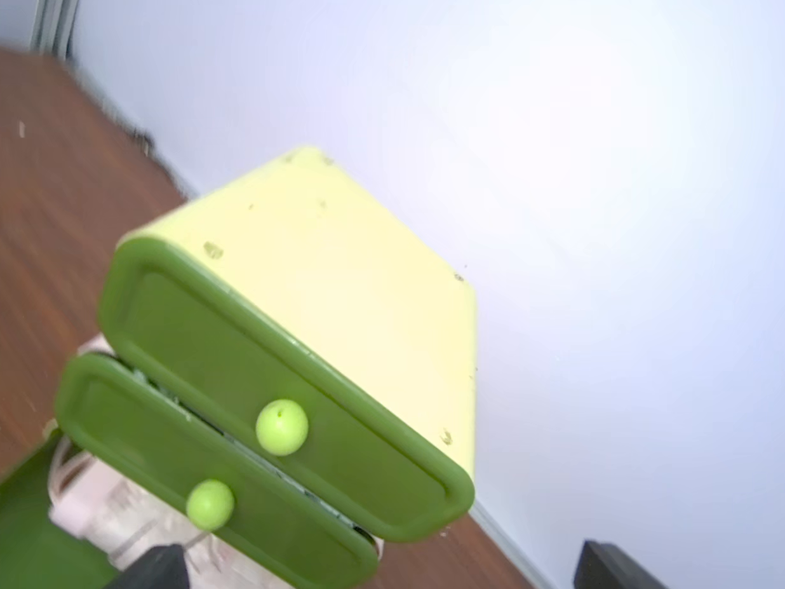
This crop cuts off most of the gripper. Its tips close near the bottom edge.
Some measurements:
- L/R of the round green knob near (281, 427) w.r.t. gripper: Left
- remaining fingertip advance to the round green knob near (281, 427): 95 mm
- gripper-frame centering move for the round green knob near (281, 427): Left 36 mm, down 40 mm
